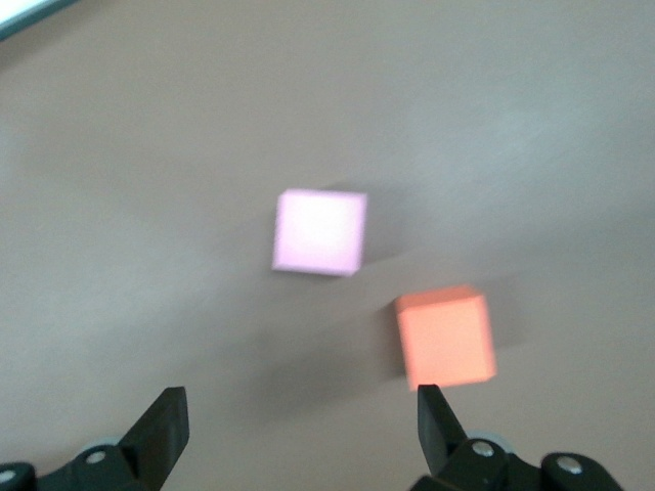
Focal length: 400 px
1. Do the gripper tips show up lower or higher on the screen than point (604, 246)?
lower
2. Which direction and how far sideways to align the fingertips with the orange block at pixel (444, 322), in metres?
right by 0.098 metres
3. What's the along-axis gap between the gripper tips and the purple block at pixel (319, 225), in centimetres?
14.6 centimetres
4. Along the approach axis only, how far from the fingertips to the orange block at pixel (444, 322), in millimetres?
131 millimetres
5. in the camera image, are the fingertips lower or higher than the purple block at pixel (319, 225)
lower
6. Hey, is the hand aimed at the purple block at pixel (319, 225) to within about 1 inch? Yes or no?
no
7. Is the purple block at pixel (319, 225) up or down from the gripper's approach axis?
up
